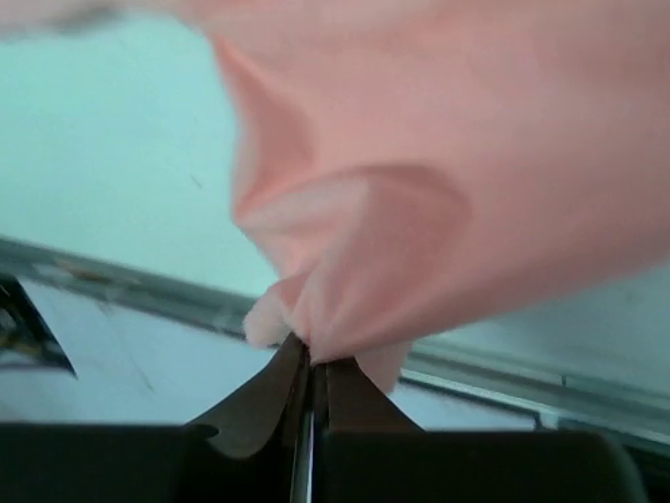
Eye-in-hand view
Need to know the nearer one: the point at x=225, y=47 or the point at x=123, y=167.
the point at x=225, y=47
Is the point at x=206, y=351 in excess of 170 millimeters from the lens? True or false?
true
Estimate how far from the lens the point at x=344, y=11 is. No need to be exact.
roughly 174 millimeters
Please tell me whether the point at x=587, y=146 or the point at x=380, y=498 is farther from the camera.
the point at x=587, y=146
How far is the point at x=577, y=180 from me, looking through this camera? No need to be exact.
roughly 162 millimeters
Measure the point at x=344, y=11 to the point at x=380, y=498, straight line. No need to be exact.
roughly 170 millimeters
